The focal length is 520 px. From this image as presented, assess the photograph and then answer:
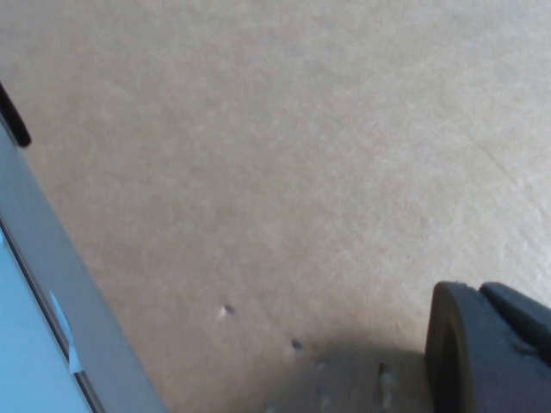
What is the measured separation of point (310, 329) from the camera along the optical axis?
0.413 feet

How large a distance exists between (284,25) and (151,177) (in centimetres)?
7.4

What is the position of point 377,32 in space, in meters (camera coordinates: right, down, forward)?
(0.037, -0.063, 0.182)

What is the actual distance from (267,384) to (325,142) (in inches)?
2.84

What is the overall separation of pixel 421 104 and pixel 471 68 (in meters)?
0.028

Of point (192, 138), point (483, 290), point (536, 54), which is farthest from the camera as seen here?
point (536, 54)

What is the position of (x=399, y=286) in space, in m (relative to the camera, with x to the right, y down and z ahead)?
(0.033, 0.019, 0.135)

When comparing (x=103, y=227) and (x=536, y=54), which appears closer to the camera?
(x=103, y=227)

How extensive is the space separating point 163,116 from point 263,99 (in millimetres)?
31

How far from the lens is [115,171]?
0.460 feet

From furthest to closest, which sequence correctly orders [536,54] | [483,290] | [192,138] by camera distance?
[536,54]
[192,138]
[483,290]

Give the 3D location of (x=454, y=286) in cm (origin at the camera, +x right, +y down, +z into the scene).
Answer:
(4.1, 1.6, 11.6)

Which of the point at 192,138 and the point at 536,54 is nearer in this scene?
the point at 192,138

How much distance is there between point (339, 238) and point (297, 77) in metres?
0.058

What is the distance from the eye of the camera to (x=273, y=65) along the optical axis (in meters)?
0.167

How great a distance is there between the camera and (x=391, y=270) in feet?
0.449

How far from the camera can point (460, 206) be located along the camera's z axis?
15.1 centimetres

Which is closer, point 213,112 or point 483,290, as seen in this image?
point 483,290

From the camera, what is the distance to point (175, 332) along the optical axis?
0.398 feet

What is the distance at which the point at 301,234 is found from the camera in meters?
0.138

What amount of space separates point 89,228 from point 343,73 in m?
0.093

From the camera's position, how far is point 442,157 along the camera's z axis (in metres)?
0.159

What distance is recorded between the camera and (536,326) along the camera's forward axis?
0.094 m
